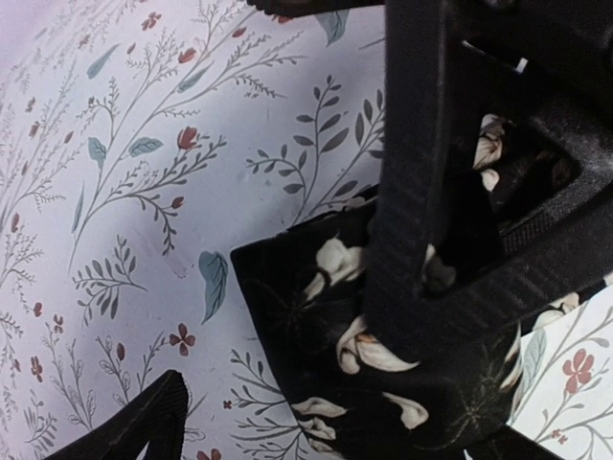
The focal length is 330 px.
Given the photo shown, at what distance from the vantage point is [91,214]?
0.15 m

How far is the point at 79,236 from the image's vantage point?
14.8cm

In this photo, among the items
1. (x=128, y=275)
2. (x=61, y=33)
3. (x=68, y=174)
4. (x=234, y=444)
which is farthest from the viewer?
(x=61, y=33)

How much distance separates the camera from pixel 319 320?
70 millimetres

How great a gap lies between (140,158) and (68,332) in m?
0.10

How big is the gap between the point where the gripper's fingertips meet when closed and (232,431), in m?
0.04

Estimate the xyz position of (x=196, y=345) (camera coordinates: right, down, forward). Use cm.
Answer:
(-4.2, 4.8, 11.9)

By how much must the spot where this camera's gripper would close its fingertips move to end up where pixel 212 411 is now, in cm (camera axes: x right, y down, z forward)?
(-3.7, 2.2, 1.9)

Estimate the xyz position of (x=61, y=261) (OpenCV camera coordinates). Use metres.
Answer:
(-0.137, 0.020, 0.150)

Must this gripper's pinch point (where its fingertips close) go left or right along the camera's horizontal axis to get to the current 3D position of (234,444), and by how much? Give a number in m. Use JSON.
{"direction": "left", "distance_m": 0.028}

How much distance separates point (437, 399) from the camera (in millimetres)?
58

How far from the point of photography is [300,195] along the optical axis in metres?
0.12

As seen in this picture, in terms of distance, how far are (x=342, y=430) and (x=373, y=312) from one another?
34 millimetres

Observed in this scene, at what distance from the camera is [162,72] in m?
0.15

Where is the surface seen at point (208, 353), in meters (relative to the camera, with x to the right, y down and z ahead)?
(-0.037, 0.050, 0.117)

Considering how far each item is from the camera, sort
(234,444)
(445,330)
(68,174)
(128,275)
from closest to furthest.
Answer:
(445,330)
(234,444)
(128,275)
(68,174)

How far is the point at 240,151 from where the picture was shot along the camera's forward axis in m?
0.13

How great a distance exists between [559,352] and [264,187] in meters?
0.13

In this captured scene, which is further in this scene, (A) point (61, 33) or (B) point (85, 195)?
(A) point (61, 33)

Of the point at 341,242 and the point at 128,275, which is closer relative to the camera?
the point at 341,242

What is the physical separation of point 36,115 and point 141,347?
21.2 centimetres

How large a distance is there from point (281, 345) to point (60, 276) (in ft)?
0.49

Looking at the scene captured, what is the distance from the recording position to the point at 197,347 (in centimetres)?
11.9

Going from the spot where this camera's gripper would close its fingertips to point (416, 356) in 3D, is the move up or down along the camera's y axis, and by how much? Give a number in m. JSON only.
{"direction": "up", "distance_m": 0.026}

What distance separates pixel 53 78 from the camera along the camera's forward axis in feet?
0.64

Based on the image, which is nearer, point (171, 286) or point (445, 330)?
point (445, 330)

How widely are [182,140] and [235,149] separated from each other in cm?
3.0
